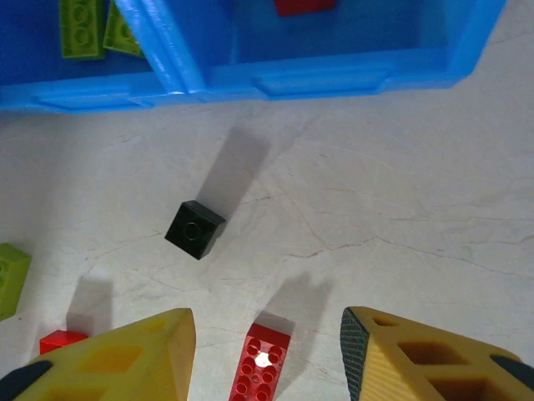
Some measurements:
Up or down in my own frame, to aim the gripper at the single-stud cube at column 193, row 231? down
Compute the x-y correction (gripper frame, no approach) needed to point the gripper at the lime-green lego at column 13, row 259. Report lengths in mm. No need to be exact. 222 to the left / 99 down
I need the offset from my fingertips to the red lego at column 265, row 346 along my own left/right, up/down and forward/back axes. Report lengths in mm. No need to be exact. 0 to the left / 126 down / 99 forward
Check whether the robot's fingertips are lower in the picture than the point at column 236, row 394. no
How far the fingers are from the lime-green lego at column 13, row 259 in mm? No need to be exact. 293
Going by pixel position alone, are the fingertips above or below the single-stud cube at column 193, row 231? below
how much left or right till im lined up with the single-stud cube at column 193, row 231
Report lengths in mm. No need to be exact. 52 to the left
